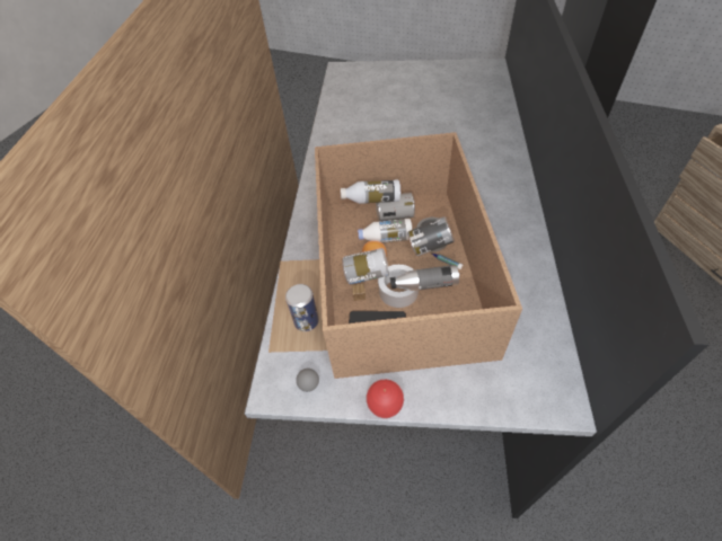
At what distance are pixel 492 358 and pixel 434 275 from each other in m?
0.238

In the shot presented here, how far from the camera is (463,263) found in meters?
1.263

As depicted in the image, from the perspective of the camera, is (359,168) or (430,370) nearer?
(430,370)

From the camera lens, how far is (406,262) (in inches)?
50.26

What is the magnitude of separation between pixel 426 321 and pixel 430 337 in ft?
0.216

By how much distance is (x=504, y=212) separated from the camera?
4.523 ft

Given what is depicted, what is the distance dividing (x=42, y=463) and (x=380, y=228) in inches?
68.96

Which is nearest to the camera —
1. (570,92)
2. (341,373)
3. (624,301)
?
(624,301)

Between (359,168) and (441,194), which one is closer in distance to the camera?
(359,168)

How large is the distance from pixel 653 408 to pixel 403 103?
1608mm

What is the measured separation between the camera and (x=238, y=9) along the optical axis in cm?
162.6

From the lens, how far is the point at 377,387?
976mm

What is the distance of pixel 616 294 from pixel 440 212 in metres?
0.608

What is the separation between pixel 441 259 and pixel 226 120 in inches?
34.51

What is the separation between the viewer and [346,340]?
0.940 m

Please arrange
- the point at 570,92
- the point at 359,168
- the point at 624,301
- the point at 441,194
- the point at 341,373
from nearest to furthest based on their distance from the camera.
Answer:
the point at 624,301 < the point at 341,373 < the point at 570,92 < the point at 359,168 < the point at 441,194

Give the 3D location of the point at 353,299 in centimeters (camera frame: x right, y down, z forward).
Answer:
(-1.9, 7.6, 119.7)

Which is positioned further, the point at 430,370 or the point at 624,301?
the point at 430,370

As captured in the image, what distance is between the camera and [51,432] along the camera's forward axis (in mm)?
1956

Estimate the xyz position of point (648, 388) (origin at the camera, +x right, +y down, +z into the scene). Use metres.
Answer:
(0.484, 0.199, 0.766)

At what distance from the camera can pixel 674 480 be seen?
170.0 cm

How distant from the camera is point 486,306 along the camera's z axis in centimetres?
112.5

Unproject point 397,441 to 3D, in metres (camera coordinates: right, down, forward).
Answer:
(0.149, 0.695, 1.848)
